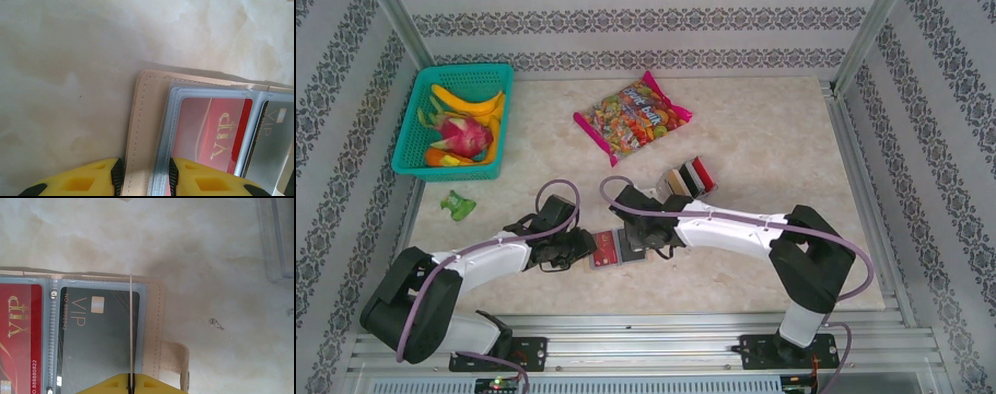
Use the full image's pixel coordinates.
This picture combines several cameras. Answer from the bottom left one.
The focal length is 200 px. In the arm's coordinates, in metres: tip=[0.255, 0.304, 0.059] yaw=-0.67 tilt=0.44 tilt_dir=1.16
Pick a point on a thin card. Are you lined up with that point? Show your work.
Thin card: pixel (131, 322)
Where the gripper would land: (139, 357)
Offset right in the picture ≈ -0.006 m
Offset up in the picture ≈ 0.025 m
Picture right, in the arm's axes = (cos(yaw), sin(yaw)) = (cos(-0.67), sin(-0.67)) = (0.784, -0.621)
Picture up, in the arm's axes = (-sin(yaw), cos(yaw)) = (0.621, 0.784)
Move = offset right * picture right + offset up * picture up = -0.006 * (0.784, -0.621) + 0.025 * (0.621, 0.784) = (0.011, 0.023) m
New position = tip + move = (0.255, 0.304) + (0.011, 0.023) = (0.266, 0.327) m
Length of the move = sqrt(0.011^2 + 0.023^2) = 0.025 m
Lined up (within 0.02 m)? 0.025 >= 0.02, so no
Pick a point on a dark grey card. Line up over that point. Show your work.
Dark grey card: pixel (94, 337)
Where the gripper would land: (139, 357)
Offset right in the picture ≈ -0.030 m
Offset up in the picture ≈ 0.014 m
Picture right, in the arm's axes = (cos(yaw), sin(yaw)) = (cos(-0.67), sin(-0.67)) = (0.784, -0.621)
Picture up, in the arm's axes = (-sin(yaw), cos(yaw)) = (0.621, 0.784)
Move = offset right * picture right + offset up * picture up = -0.030 * (0.784, -0.621) + 0.014 * (0.621, 0.784) = (-0.015, 0.030) m
New position = tip + move = (0.255, 0.304) + (-0.015, 0.030) = (0.240, 0.334) m
Length of the move = sqrt((-0.015)^2 + 0.030^2) = 0.034 m
Already lined up (within 0.02 m)? 0.034 >= 0.02, so no
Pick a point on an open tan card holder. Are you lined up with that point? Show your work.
Open tan card holder: pixel (157, 317)
Where the gripper would land: (139, 357)
Offset right in the picture ≈ 0.012 m
Offset up in the picture ≈ 0.028 m
Picture right, in the arm's axes = (cos(yaw), sin(yaw)) = (cos(-0.67), sin(-0.67)) = (0.784, -0.621)
Picture up, in the arm's axes = (-sin(yaw), cos(yaw)) = (0.621, 0.784)
Move = offset right * picture right + offset up * picture up = 0.012 * (0.784, -0.621) + 0.028 * (0.621, 0.784) = (0.027, 0.015) m
New position = tip + move = (0.255, 0.304) + (0.027, 0.015) = (0.282, 0.319) m
Length of the move = sqrt(0.027^2 + 0.015^2) = 0.031 m
Lined up (within 0.02 m)? 0.031 >= 0.02, so no
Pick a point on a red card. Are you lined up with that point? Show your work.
Red card: pixel (6, 337)
Where the gripper would land: (139, 357)
Offset right in the picture ≈ -0.095 m
Offset up in the picture ≈ 0.013 m
Picture right, in the arm's axes = (cos(yaw), sin(yaw)) = (cos(-0.67), sin(-0.67)) = (0.784, -0.621)
Picture up, in the arm's axes = (-sin(yaw), cos(yaw)) = (0.621, 0.784)
Move = offset right * picture right + offset up * picture up = -0.095 * (0.784, -0.621) + 0.013 * (0.621, 0.784) = (-0.066, 0.069) m
New position = tip + move = (0.255, 0.304) + (-0.066, 0.069) = (0.189, 0.373) m
Length of the move = sqrt((-0.066)^2 + 0.069^2) = 0.095 m
Lined up (within 0.02 m)? 0.095 >= 0.02, so no
